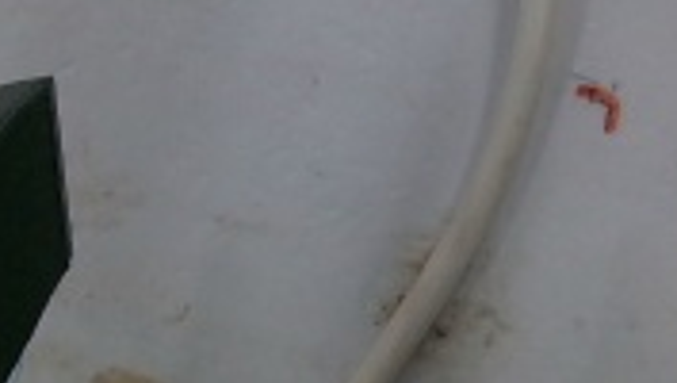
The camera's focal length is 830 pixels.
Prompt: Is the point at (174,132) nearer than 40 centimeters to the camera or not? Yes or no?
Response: Yes

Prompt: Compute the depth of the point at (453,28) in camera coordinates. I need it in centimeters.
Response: 16.5 centimeters or so.

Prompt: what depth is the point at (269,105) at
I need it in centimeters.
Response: The point at (269,105) sits about 16.7 centimeters away.

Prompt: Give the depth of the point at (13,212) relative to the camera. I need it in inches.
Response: It's roughly 3.6 inches from the lens.

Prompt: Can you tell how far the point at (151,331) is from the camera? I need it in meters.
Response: It's about 0.171 meters away.

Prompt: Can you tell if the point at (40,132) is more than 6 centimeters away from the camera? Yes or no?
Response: Yes

